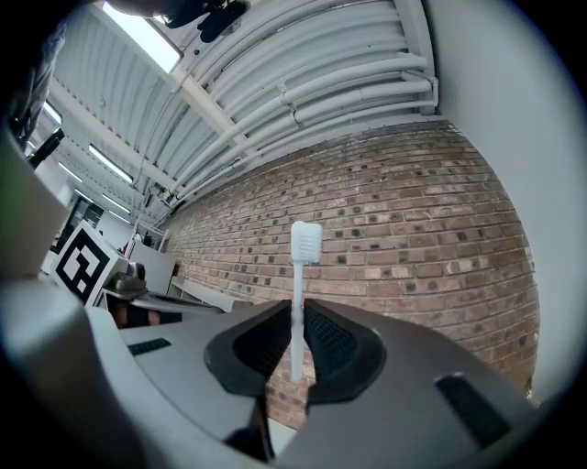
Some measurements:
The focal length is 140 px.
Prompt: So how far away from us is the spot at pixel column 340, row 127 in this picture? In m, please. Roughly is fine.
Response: That's 0.89 m.

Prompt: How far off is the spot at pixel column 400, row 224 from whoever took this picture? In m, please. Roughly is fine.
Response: Its depth is about 0.49 m.

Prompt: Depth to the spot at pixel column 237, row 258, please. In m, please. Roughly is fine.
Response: Looks like 0.84 m.

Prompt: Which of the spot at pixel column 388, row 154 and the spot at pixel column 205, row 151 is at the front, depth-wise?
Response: The spot at pixel column 388, row 154 is in front.

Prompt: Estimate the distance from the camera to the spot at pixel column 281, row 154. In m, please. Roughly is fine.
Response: The depth is 1.17 m.

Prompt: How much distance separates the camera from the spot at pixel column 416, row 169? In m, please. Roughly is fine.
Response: Roughly 0.54 m from the viewpoint.

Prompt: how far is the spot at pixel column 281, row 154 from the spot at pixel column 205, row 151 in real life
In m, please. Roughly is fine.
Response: Estimated: 0.76 m.

